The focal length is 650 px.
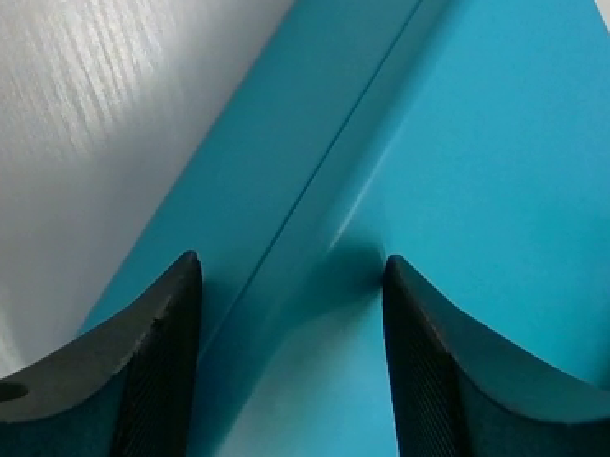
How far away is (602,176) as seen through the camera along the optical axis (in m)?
0.203

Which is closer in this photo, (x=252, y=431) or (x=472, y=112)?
(x=252, y=431)

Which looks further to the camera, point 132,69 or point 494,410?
point 132,69

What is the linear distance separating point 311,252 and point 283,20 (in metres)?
0.085

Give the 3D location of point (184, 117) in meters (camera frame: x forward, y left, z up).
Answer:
(0.177, 0.033, 0.031)

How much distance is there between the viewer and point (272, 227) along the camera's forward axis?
144mm

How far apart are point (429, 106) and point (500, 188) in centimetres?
3.7

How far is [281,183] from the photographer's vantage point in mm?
150

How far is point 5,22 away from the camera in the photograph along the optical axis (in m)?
0.144

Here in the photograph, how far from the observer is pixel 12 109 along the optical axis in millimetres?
150

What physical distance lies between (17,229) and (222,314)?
0.192 ft

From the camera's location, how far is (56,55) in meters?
0.152

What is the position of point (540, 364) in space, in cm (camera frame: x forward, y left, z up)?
(9.3, -3.4, -1.9)

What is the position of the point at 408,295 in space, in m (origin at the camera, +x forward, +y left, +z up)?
(0.126, -0.020, -0.013)

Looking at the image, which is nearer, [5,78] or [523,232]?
[5,78]

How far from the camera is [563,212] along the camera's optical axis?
193 millimetres

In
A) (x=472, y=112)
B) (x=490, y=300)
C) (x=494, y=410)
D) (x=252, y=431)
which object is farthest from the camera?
(x=490, y=300)

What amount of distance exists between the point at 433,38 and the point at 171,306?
8.3 centimetres

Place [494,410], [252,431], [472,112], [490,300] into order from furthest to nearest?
[490,300] > [472,112] > [252,431] > [494,410]

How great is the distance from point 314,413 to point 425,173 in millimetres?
60

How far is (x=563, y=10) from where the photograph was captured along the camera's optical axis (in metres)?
0.169

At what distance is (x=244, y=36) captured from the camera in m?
0.182

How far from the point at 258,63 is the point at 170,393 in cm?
10.5
